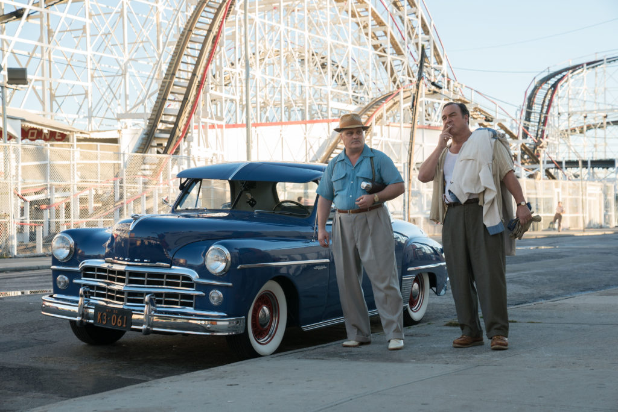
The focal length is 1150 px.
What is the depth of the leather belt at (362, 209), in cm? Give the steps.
Opposite edges: (336, 211), (383, 205)
Physical size ~ 36.7 cm
Size in pixels = sqrt((383 - 336)**2 + (211 - 205)**2) = 47 px
Depth = focal length * physical size / size in pixels = 1150 * 36.7 / 47 = 898.0 cm
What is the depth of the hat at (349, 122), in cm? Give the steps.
Opposite edges: (334, 129), (369, 126)
Physical size ~ 27.1 cm
Size in pixels = sqrt((369 - 334)**2 + (129 - 126)**2) = 35 px
Depth = focal length * physical size / size in pixels = 1150 * 27.1 / 35 = 890.4 cm
